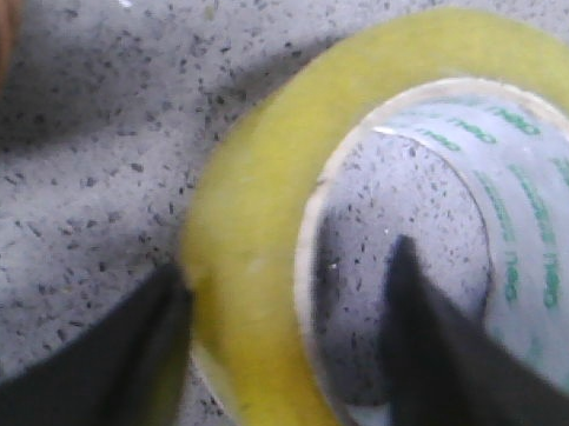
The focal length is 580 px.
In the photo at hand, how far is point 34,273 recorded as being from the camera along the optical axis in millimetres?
134

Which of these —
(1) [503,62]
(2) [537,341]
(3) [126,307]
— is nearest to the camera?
(3) [126,307]

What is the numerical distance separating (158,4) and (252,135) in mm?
61

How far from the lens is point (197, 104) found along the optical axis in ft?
0.481

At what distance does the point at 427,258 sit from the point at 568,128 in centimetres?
5.5

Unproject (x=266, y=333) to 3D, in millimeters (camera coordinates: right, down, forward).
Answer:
(-3, 21, 102)

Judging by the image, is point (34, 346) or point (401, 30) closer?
point (401, 30)

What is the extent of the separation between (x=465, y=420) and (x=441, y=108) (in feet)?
0.250

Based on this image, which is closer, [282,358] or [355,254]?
[282,358]

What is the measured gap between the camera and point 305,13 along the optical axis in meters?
0.157

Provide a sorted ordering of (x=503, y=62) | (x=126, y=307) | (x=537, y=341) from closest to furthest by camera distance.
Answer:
1. (x=126, y=307)
2. (x=503, y=62)
3. (x=537, y=341)

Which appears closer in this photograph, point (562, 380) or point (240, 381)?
point (240, 381)

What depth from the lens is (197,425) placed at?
14.4 centimetres

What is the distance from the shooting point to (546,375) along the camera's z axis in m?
0.142

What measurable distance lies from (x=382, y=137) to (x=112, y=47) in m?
0.075

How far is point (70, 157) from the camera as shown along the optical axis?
0.449 ft

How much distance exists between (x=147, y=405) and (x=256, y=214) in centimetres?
3.5

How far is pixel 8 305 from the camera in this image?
132 millimetres

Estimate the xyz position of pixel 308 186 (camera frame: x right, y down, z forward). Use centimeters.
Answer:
(0.4, -0.5, 10.5)

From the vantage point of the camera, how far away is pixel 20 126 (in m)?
0.134

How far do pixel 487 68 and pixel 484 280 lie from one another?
74mm

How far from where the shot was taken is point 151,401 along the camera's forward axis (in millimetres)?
91

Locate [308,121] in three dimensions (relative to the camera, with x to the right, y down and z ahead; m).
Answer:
(0.004, -0.017, 0.105)
